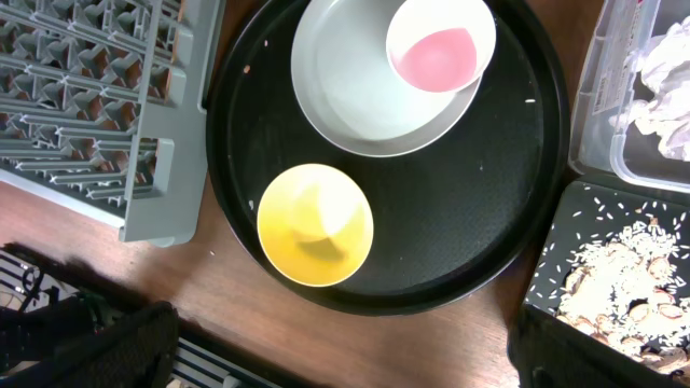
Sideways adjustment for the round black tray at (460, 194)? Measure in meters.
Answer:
Estimate: 0.116 m to the right.
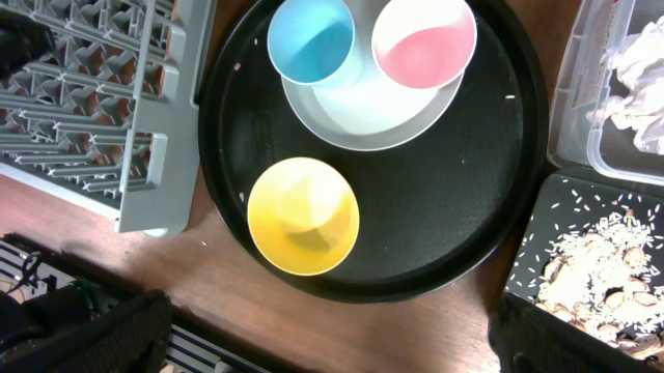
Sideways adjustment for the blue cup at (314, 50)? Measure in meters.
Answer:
Estimate: 0.017 m to the left.
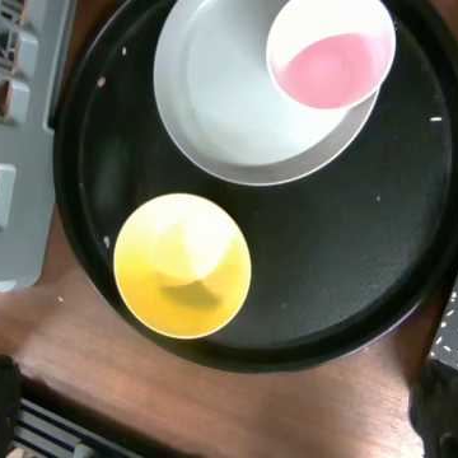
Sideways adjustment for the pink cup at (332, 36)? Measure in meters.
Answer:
Estimate: 0.074 m to the right.
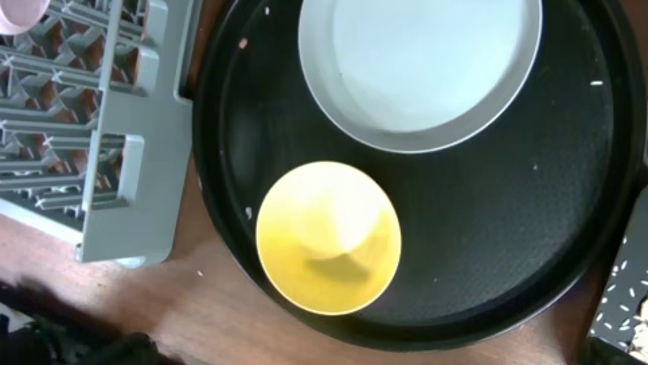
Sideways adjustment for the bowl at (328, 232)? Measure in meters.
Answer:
Estimate: 0.031 m to the left.
